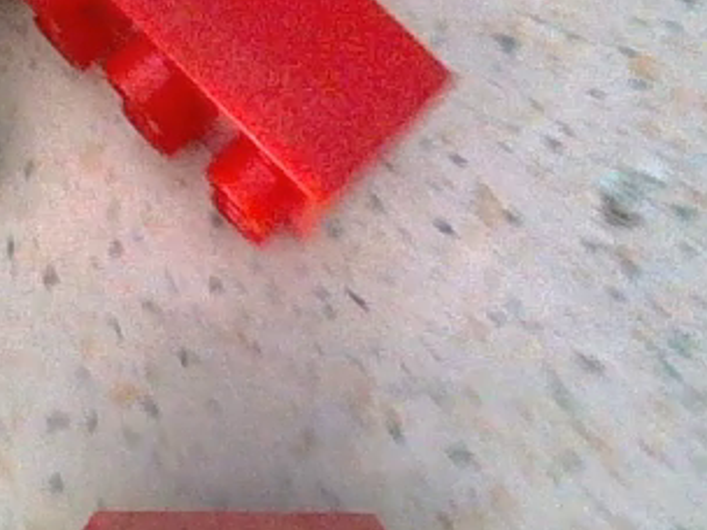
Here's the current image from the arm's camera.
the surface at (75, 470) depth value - 0.12 m
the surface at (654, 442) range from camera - 0.12 m
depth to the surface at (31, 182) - 0.12 m
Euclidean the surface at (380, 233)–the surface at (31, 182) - 0.05 m
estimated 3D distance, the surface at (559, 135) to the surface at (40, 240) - 0.07 m
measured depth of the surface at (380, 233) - 0.12 m
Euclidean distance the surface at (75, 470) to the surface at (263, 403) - 0.03 m
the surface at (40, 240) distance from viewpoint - 0.12 m
